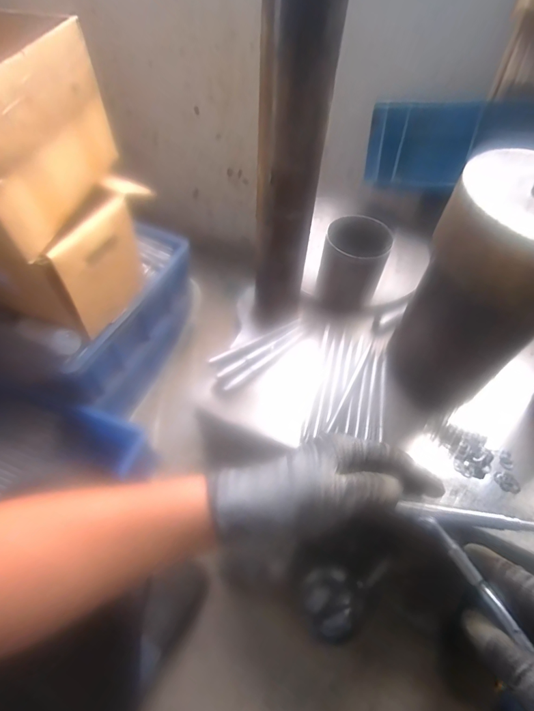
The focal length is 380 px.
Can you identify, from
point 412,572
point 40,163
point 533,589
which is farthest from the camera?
point 412,572

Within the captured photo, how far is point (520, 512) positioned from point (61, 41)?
803mm

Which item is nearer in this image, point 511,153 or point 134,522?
point 134,522

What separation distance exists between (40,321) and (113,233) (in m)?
0.213

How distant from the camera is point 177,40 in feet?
2.879

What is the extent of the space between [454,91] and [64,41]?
0.674m

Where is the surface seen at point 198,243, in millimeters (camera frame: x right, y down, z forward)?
(-224, -366, 1236)

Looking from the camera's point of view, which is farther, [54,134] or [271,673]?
[271,673]

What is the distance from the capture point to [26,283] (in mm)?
602

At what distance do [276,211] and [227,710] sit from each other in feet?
2.574

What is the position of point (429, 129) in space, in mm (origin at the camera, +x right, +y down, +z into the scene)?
(241, -334, 562)

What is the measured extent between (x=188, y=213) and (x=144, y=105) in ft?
0.961

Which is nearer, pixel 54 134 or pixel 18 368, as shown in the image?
pixel 54 134

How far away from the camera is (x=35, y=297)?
0.623 metres

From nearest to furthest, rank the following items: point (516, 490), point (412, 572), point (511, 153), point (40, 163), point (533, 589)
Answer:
point (533, 589)
point (511, 153)
point (516, 490)
point (40, 163)
point (412, 572)

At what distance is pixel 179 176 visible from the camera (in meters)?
1.108

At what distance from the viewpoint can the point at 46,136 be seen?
0.500 meters

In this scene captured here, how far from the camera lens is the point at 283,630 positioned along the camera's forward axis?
69.3cm

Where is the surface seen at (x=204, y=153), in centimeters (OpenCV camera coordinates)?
(-17.0, -55.0, 103.4)

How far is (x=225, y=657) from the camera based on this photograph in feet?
2.197

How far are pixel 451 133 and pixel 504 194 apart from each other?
0.315m

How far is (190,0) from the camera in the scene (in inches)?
31.62

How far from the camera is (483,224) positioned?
0.302 meters
